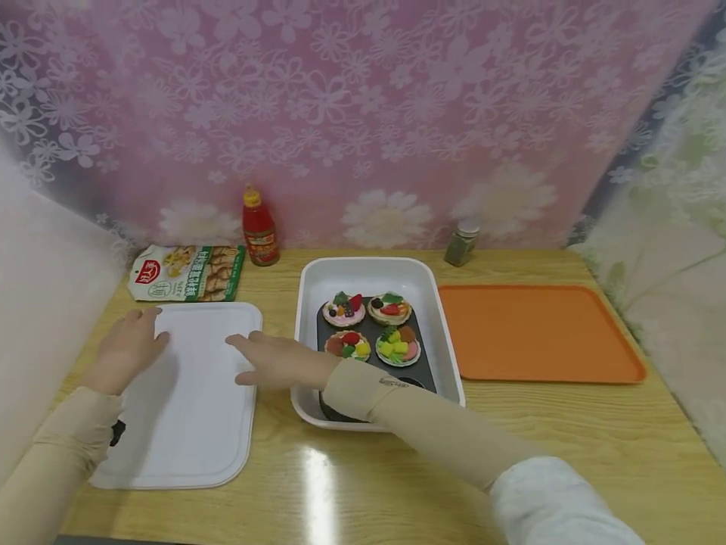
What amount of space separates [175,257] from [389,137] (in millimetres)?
550

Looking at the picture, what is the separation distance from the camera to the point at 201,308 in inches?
27.00

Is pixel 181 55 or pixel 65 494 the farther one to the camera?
pixel 181 55

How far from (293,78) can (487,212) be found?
0.473 meters

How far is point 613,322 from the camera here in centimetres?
72.8

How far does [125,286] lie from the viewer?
0.727 metres

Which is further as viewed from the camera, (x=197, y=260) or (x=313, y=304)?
(x=197, y=260)

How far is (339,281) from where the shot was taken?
0.763 metres

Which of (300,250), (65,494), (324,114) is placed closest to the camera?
(65,494)

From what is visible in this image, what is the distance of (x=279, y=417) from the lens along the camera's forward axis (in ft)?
1.804

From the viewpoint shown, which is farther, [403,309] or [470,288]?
[470,288]

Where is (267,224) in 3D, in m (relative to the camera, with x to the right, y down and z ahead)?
(-0.188, -0.106, 0.704)

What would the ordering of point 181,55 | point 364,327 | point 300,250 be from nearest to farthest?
point 181,55, point 364,327, point 300,250

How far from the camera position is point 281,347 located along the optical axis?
1.589ft

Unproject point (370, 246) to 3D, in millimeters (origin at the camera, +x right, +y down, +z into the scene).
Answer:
(16, -66, 850)

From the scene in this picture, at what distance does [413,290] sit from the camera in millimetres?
751

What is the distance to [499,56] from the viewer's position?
1.729 ft

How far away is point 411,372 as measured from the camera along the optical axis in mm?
596

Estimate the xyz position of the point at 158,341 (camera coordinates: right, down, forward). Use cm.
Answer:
(-31.4, 11.9, 52.1)

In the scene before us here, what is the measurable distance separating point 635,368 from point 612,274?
20.3cm

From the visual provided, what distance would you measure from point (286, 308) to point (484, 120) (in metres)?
0.491

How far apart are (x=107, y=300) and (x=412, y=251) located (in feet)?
2.214

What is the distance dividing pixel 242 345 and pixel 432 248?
0.516 meters
